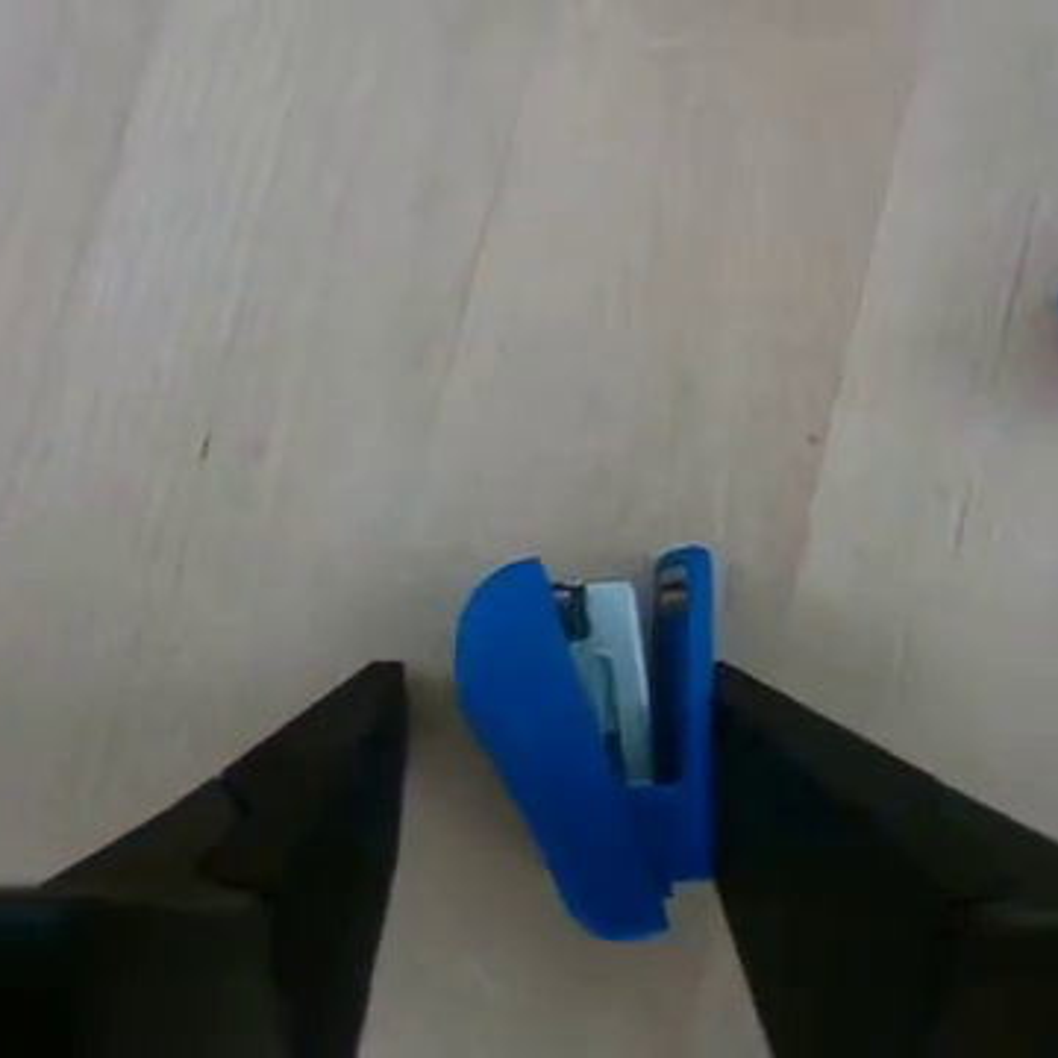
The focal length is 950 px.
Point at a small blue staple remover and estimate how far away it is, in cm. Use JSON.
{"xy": [586, 700], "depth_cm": 9.2}
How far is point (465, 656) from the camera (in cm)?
9.2
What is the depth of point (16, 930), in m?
0.04
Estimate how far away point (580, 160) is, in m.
0.12
